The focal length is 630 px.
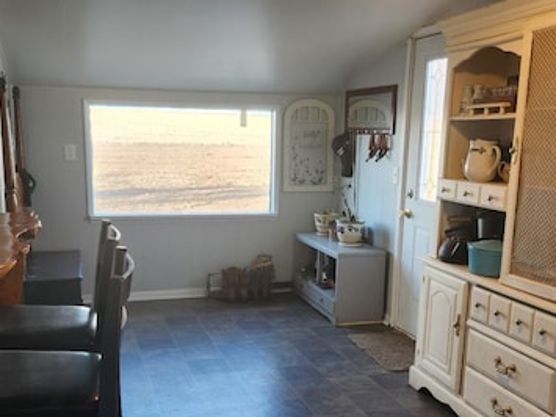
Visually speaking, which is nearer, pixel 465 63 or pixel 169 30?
pixel 465 63

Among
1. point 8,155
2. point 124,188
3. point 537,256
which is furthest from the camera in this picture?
point 124,188

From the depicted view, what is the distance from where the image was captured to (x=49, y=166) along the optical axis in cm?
504

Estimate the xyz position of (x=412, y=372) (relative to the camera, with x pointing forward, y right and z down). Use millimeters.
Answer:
(3553, 766, 932)

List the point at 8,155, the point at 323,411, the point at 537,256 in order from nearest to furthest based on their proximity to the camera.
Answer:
the point at 537,256 < the point at 323,411 < the point at 8,155

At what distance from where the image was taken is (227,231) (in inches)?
218

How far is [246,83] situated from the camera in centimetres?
529

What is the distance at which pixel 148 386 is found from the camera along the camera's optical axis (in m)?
3.48

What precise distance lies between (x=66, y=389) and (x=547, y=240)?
198 centimetres

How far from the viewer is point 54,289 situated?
3838 mm

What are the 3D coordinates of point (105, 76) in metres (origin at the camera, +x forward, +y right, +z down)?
(4.96, -1.33, -1.01)

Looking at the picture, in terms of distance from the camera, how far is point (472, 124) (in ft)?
11.1

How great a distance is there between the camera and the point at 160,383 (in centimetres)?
353

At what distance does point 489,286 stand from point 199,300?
9.83 ft

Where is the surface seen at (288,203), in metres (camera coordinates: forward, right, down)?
(5.66, 0.10, -0.04)

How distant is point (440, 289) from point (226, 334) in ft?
5.74

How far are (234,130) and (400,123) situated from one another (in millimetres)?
1576

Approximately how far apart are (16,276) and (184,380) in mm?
1450

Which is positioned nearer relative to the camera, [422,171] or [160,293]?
[422,171]

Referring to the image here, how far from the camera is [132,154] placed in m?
5.29

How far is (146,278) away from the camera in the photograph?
537 centimetres

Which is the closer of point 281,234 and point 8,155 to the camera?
point 8,155

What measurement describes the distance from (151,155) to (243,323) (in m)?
1.65
